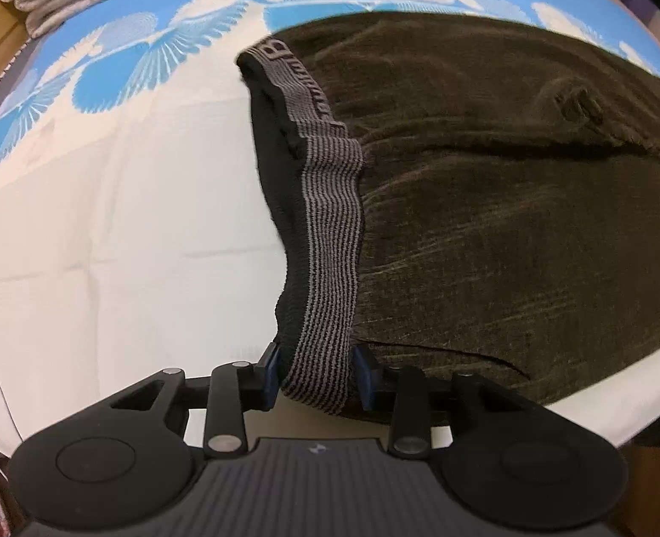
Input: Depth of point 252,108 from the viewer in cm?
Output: 22.0 cm
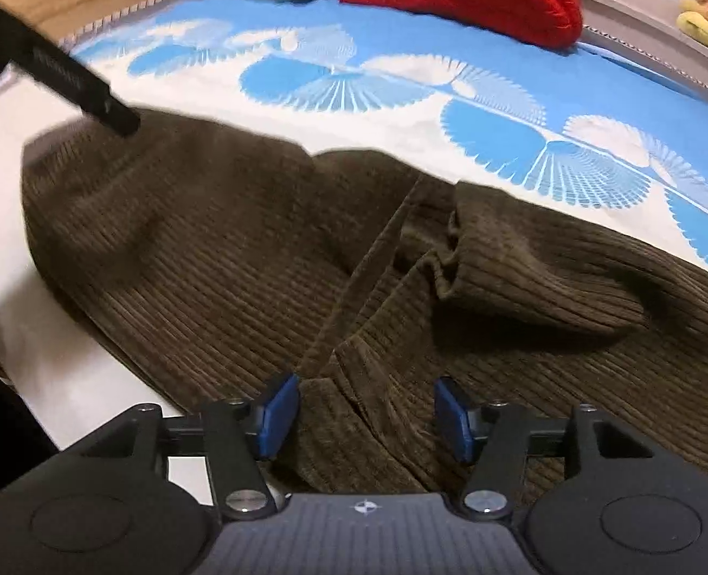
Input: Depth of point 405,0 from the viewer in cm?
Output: 78.5 cm
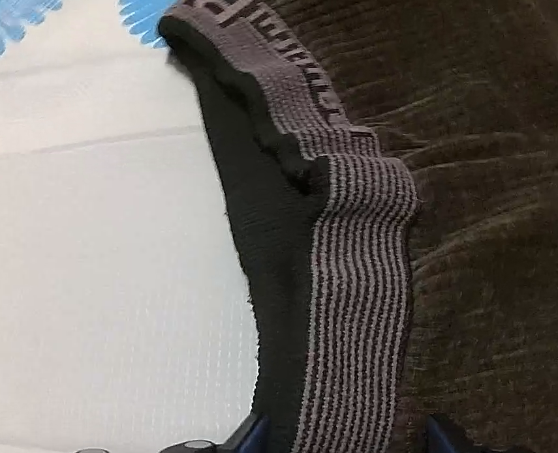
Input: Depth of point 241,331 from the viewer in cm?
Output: 19.2 cm
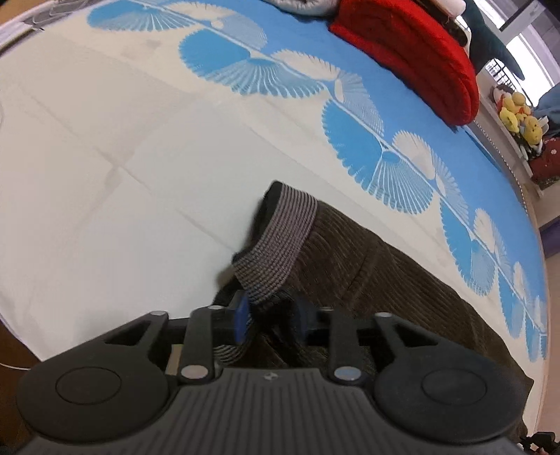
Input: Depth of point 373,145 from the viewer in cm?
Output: 43.2 cm
